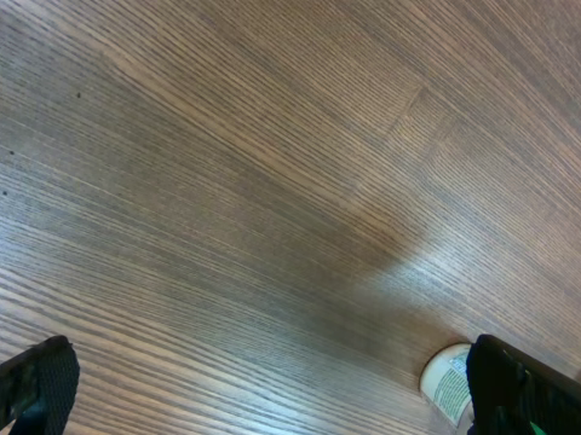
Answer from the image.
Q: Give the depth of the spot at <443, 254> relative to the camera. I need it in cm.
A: Close to 30.3 cm.
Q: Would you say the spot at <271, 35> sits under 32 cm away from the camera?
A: Yes.
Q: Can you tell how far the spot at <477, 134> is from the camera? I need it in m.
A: Close to 0.278 m.
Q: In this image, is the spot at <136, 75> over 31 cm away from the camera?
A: No.
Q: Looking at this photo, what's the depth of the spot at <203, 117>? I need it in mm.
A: The camera is 217 mm from the spot at <203, 117>.
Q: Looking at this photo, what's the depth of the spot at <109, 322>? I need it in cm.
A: That's 23.8 cm.
